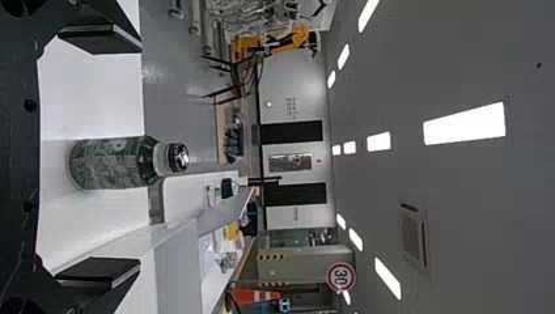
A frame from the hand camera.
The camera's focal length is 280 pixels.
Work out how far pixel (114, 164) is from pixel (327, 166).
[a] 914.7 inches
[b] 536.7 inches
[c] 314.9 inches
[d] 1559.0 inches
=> c
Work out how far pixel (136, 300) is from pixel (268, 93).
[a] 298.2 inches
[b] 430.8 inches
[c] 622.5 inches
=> a
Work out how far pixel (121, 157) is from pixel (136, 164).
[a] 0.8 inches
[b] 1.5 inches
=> a
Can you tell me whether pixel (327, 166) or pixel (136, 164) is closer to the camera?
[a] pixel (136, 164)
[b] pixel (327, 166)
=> a
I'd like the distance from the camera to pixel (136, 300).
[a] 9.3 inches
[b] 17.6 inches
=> b
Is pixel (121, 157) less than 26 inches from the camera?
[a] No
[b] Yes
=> b
